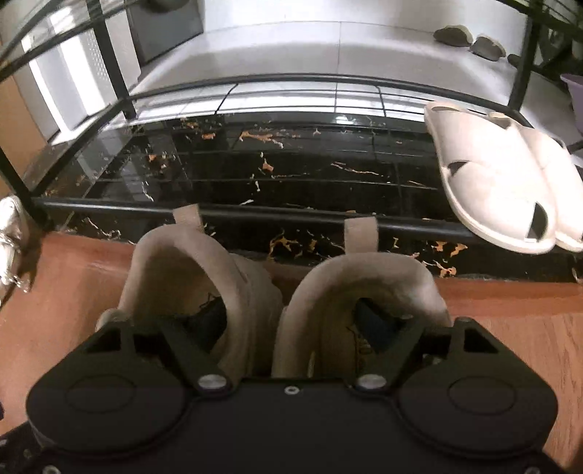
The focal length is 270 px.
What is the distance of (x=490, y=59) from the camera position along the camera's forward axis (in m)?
0.72

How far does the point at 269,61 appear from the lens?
601mm

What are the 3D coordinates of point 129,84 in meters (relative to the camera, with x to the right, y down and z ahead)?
(-0.498, -0.468, 0.616)

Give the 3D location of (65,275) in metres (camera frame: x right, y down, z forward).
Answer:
(-0.272, 0.044, 0.237)

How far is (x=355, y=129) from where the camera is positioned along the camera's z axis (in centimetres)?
35.5

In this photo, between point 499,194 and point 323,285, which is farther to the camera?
point 499,194

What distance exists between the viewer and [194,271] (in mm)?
133

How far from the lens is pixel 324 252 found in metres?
0.24

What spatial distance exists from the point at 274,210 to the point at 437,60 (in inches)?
32.48

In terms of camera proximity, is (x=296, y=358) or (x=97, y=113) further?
(x=97, y=113)

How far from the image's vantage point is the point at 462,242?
181mm

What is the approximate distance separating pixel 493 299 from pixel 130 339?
0.26 meters

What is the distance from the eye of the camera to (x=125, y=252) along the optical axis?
9.93 inches

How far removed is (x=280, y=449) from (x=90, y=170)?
19.87 inches

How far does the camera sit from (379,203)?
267 mm

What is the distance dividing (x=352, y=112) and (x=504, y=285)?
326mm

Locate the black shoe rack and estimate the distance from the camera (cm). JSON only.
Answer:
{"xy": [254, 215], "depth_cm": 19.2}

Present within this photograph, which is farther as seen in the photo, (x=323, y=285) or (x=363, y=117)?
(x=363, y=117)
